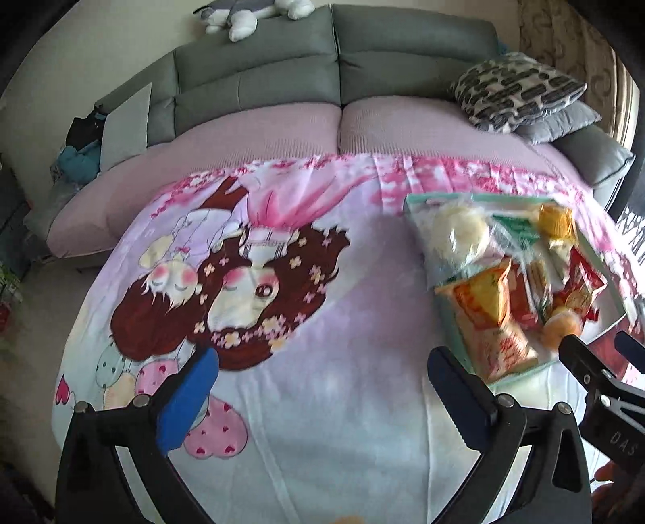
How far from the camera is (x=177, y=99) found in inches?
32.05

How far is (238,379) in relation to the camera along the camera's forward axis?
0.648ft

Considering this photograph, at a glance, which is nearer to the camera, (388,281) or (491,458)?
(491,458)

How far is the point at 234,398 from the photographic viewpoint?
187mm

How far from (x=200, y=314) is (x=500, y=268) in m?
0.285

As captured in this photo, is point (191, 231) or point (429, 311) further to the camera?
point (191, 231)

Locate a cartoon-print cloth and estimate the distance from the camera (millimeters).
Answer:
(322,362), 201 millimeters

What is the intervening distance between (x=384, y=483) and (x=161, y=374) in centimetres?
22.8

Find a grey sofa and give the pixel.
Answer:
[334, 53]

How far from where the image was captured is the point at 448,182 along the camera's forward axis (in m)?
0.329

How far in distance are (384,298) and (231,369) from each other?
0.158 meters

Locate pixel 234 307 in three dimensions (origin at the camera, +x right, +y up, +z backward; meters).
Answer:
(-0.090, -0.031, -0.246)

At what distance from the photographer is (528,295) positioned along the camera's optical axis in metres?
0.160

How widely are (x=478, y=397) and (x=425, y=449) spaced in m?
0.122

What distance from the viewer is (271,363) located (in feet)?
0.671

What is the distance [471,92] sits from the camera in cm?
45.0

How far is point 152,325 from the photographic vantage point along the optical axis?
0.772 feet

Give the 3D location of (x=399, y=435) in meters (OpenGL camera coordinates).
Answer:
(0.060, -0.120, -0.154)

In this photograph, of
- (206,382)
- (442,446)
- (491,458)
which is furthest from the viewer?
(442,446)
